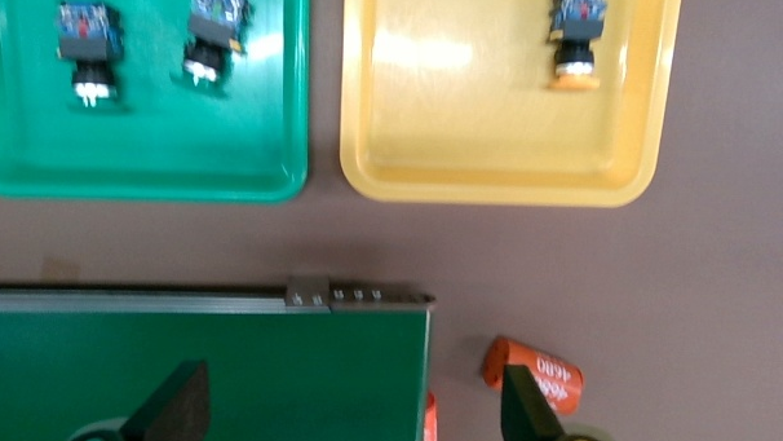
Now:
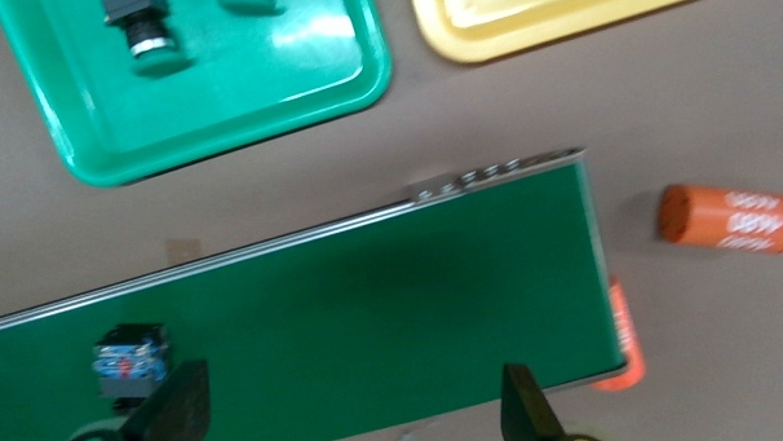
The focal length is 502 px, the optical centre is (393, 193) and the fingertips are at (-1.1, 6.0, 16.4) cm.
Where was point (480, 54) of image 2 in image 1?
[380, 196]
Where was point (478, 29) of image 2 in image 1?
[387, 171]
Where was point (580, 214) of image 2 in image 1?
[417, 351]
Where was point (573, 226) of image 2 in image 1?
[408, 361]
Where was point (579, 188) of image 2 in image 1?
[421, 332]
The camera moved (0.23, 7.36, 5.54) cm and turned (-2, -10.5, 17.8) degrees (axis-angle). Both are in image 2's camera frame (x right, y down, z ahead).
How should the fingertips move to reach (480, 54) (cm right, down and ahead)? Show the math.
Match in image 1: (380, 196)
Lens distortion: small
With the camera's turn undone = (380, 196) rotated by (2, 10.5, -17.8) degrees = (470, 168)
Shift in y = 168 - 54 = 114 px
Pixels from centre = 168 - 193 = -25 px
Depth = (focal length × move down - pixels from centre × move ahead) / shift = (502 × 7.36 - (-25) × 5.54) / 114 = (3694.72 - (-138.5)) / 114 = 3833.22 / 114 = 33.6 cm
Right of the camera = (x - centre x) × depth / focal length = (480 - 393) × 33.6 / 502 = 5.8 cm
Down from the camera = (y - centre y) × depth / focal length = (54 - 193) × 33.6 / 502 = -9.3 cm
Offset = (right, down, depth) - fingertips = (5.8, -9.3, 33.6) - (-1.1, 6.0, 16.4) = (6.9, -15.3, 17.2) cm
Between the fingers? no
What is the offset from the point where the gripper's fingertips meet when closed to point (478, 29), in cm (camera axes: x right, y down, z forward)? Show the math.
Match in image 1: (387, 171)
Lens distortion: small
With the camera's turn undone = (387, 171) rotated by (2, 10.5, -17.8) degrees = (469, 142)
Shift in y = 142 - 29 = 113 px
Pixels from centre = 142 - 193 = -51 px
Depth = (focal length × move down - pixels from centre × move ahead) / shift = (502 × 7.36 - (-51) × 5.54) / 113 = (3694.72 - (-282.54)) / 113 = 3977.26 / 113 = 35.2 cm
Right of the camera = (x - centre x) × depth / focal length = (478 - 393) × 35.2 / 502 = 6.0 cm
Down from the camera = (y - centre y) × depth / focal length = (29 - 193) × 35.2 / 502 = -11.5 cm
Offset = (right, down, depth) - fingertips = (6.0, -11.5, 35.2) - (-1.1, 6.0, 16.4) = (7.1, -17.5, 18.8) cm
Between the fingers? no
